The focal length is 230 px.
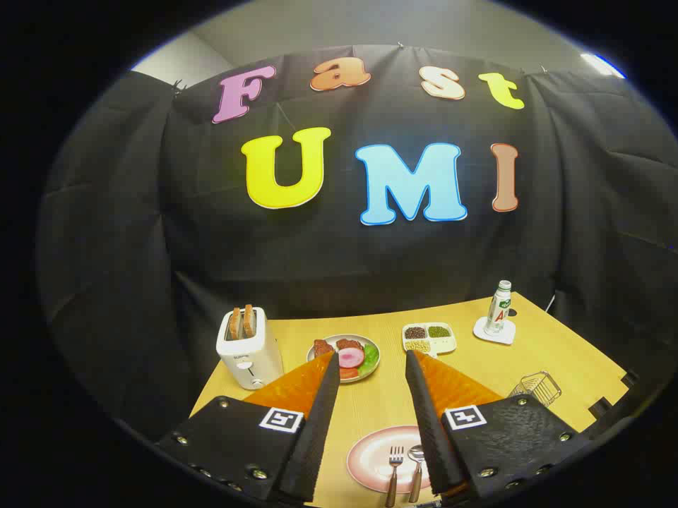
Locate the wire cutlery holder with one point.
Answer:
[538, 386]

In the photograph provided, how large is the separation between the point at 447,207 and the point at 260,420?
2.591 feet

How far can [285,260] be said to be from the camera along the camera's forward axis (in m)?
0.73

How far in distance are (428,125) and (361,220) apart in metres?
0.45

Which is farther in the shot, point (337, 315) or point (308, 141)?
point (337, 315)

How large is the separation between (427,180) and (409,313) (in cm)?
52.4

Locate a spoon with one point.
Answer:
(416, 466)

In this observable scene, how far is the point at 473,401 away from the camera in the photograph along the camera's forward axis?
65mm

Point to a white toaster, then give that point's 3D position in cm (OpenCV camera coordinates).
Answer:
(246,349), at (-18.4, 20.5, 38.6)

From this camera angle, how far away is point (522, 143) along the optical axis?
0.62m

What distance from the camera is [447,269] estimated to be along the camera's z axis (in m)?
0.76

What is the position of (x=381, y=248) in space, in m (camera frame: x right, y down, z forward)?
(0.136, -0.022, 0.730)

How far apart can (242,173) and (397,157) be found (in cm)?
48.8

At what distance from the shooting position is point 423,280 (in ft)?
2.50

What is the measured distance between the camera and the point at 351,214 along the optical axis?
0.70m

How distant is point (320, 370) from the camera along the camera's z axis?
0.12m

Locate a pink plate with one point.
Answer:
[369, 462]

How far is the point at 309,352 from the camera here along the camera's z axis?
0.55 metres

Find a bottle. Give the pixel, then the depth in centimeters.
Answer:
(499, 307), 54.1 centimeters

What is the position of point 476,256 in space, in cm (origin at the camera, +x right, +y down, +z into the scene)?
(50.2, 0.6, 74.6)

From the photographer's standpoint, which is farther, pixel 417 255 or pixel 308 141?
pixel 417 255
